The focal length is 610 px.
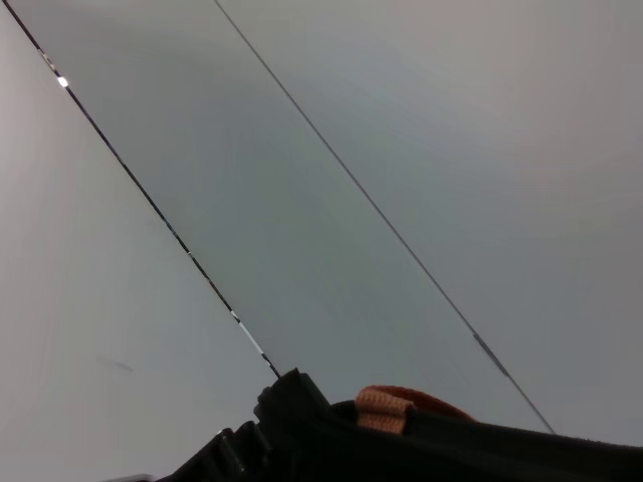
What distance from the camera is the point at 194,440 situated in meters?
0.829

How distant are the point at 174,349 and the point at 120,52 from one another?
1.341 feet

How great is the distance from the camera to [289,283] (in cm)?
76.6

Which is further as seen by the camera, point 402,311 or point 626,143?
point 402,311

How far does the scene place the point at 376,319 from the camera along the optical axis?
67.2cm

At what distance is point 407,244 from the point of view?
582 mm

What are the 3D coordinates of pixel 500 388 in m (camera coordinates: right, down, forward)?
(0.164, 0.139, 0.581)

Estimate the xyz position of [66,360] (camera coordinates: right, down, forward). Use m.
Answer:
(-0.344, 0.156, 0.808)

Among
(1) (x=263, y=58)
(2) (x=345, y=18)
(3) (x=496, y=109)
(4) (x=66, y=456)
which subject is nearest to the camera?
(3) (x=496, y=109)

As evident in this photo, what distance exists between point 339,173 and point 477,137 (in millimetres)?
171

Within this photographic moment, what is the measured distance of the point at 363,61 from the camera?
51.6cm

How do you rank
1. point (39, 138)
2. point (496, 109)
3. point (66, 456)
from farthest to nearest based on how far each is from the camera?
point (39, 138), point (66, 456), point (496, 109)

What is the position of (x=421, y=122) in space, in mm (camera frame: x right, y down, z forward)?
(77, -99, 502)

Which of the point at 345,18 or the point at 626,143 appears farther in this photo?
the point at 345,18

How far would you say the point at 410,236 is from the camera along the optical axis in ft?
1.880

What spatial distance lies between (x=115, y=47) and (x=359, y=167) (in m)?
0.423

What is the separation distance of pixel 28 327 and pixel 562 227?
0.680 metres

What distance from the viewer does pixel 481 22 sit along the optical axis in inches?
16.70

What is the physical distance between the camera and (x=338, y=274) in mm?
684

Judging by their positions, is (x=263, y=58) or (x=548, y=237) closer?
(x=548, y=237)

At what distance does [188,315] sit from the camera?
2.925 feet

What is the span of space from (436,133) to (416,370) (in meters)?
0.283

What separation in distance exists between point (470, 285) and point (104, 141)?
657 mm
